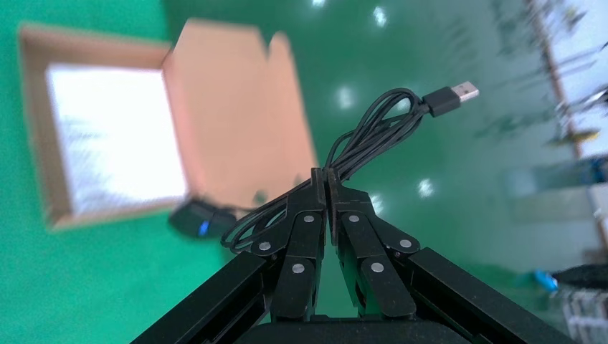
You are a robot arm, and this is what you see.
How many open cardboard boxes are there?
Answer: One
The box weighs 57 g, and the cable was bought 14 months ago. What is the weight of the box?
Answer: 57 g
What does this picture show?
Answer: A black robotic gripper holds a bundled black USB cable above a green surface, with an open cardboard box and a dark device with a blue spot nearby.
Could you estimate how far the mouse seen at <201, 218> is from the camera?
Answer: Around 19in.
